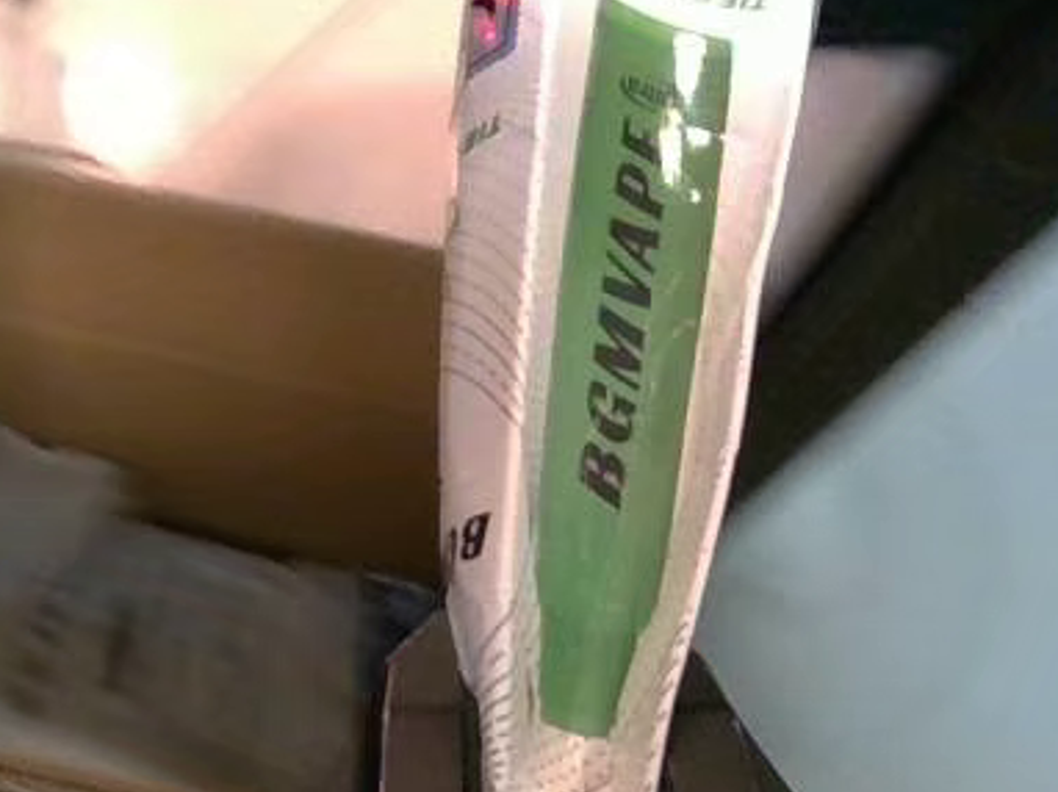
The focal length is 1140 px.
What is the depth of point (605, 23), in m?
0.069
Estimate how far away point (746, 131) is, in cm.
6.9
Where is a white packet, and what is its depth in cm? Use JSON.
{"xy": [641, 15], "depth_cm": 6.9}
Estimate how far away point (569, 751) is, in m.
0.073
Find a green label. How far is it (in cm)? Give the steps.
Position in the image: (660, 78)
Endpoints: (575, 731), (666, 25)
Size in pixels = sqrt((666 - 575)**2 + (731 - 25)**2) = 712 px
True size ~ 4.4 cm
Distance = focal length * true size / size in pixels = 1140 * 4.4 / 712 = 7.0 cm
